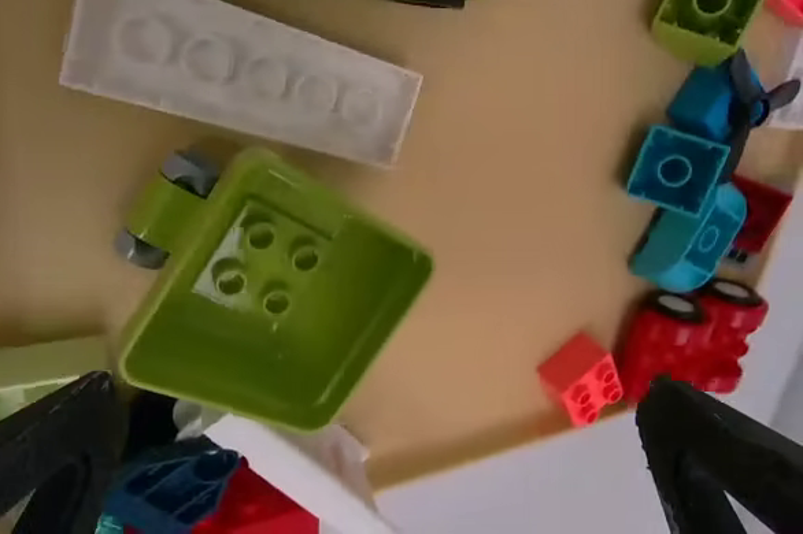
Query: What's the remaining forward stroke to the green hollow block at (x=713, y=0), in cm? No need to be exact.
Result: 15
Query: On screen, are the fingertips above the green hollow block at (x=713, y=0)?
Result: no
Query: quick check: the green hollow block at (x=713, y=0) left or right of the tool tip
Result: right
